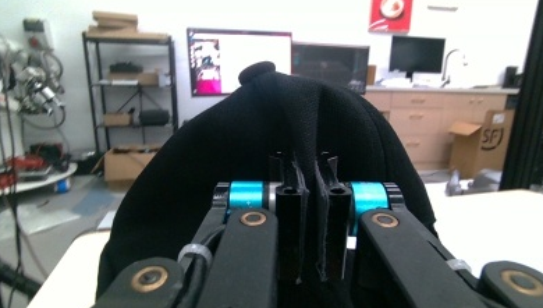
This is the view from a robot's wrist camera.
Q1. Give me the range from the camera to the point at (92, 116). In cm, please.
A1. 284.5 cm

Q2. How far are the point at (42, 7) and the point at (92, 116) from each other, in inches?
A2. 41.2 in

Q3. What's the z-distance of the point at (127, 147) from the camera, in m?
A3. 2.757 m

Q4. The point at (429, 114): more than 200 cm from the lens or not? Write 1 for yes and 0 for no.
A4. 1

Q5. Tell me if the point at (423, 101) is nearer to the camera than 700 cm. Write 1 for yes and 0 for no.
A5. 1

